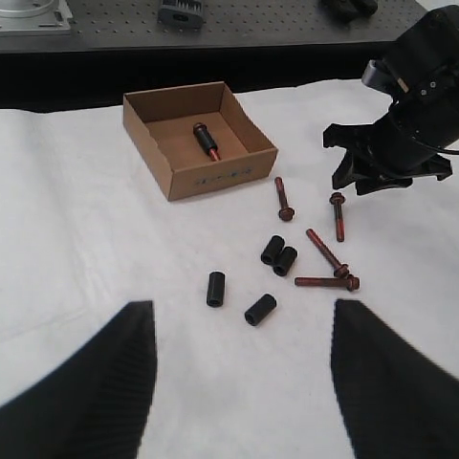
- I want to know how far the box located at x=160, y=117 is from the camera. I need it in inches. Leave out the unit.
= 26.4
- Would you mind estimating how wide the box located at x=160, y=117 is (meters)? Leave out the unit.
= 0.161
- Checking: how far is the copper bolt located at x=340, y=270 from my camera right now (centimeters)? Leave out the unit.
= 55.3
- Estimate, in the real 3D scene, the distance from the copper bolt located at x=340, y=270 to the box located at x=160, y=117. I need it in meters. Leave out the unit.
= 0.329
